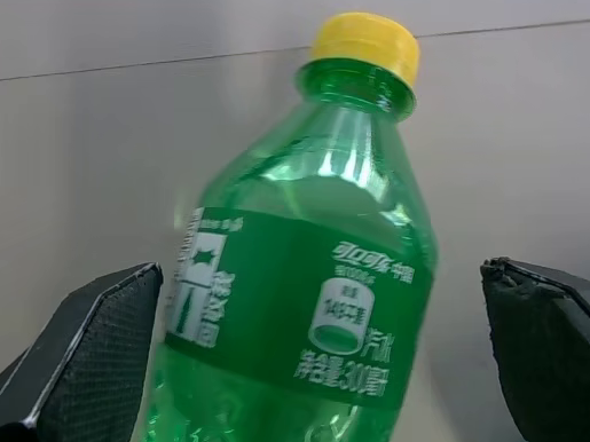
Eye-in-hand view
[request] Find the distance between the green bottle at (x=297, y=322) and the camera. Report lengths in m.
[reply] 0.086
[request] How far does the camera sit from point (x=266, y=407) in m?
[reply] 0.087
[request] Out of point (x=119, y=318) and point (x=424, y=296), which one is the farther away?
[reply] point (x=424, y=296)
[request] What distance separates the green bottle at (x=297, y=322) from point (x=266, y=407) in m?
[reply] 0.018
[request] Please report the distance between the lens and point (x=374, y=179). Report lengths in m.
[reply] 0.094
[request] Which sits further from the lens, point (x=268, y=0) or point (x=188, y=408)?
[reply] point (x=268, y=0)
[request] Where along the depth axis is point (x=565, y=329), counting from the camera in m?
[reply] 0.070
